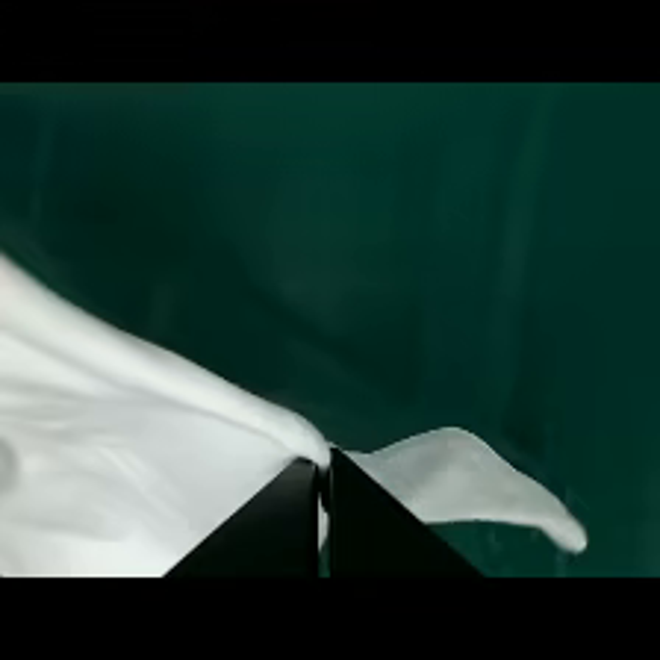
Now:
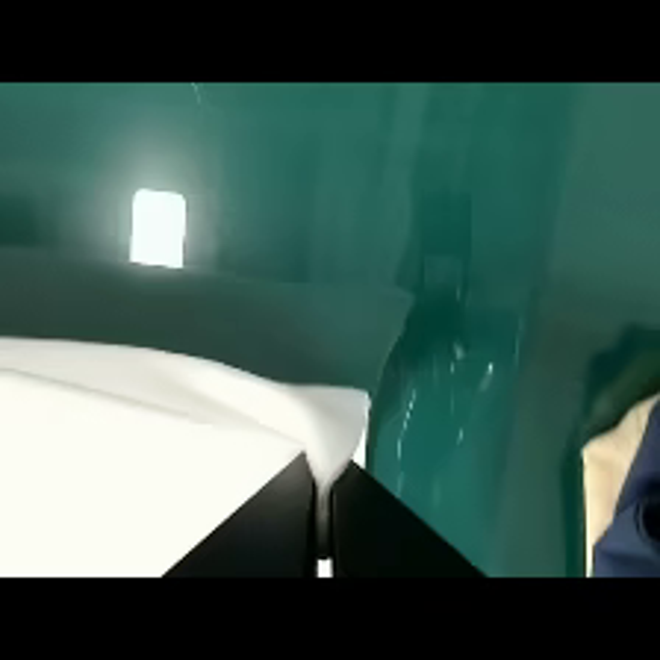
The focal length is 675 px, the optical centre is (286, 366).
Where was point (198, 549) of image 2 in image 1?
on the gripper
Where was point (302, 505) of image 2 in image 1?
on the gripper
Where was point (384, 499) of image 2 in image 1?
on the gripper
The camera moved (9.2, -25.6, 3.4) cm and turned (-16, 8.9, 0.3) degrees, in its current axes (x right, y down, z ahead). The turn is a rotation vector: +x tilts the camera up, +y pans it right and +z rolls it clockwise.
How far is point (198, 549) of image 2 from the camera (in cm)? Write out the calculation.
In image 1: it moves with the camera, so can't triangulate
Depth by eye ≈ 11.3 cm
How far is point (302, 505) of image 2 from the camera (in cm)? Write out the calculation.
In image 1: it moves with the camera, so can't triangulate
Depth by eye ≈ 13.2 cm
